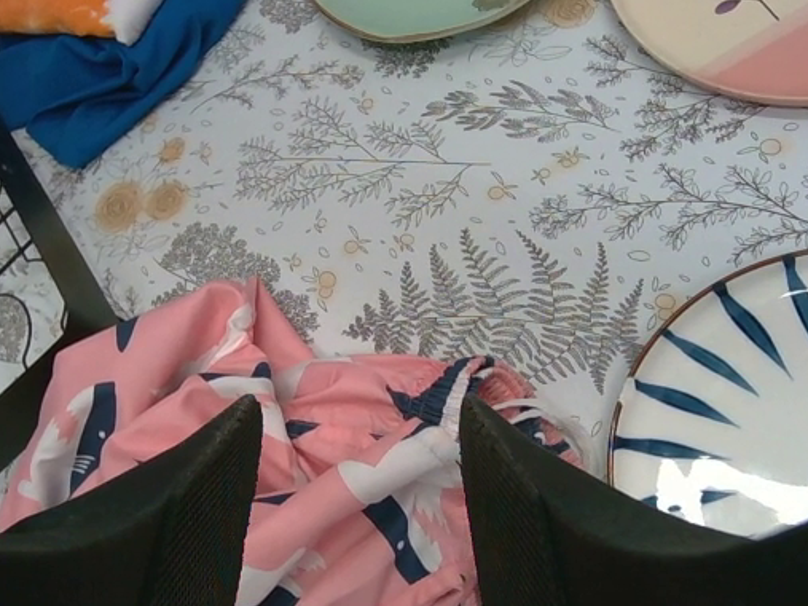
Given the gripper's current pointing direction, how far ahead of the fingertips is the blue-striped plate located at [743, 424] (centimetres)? roughly 6.2 centimetres
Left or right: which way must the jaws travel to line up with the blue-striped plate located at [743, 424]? right
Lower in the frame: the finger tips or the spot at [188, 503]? the spot at [188, 503]
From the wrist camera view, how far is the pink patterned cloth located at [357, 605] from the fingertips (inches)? roughly 5.4 inches
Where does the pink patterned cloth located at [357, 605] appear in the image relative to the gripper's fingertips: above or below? below
